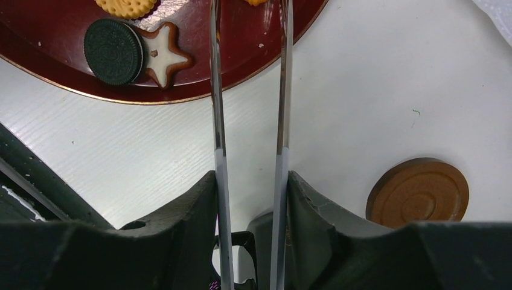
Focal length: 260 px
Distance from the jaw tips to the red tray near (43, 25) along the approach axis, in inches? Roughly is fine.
Estimated 4 in.
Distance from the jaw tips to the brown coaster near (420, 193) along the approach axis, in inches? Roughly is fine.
Estimated 2 in.
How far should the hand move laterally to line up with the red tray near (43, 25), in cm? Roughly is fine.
Probably 15 cm left.
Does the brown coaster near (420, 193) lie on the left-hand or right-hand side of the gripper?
Should be right.
